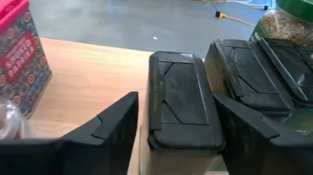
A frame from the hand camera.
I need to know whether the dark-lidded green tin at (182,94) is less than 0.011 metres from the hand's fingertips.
No.
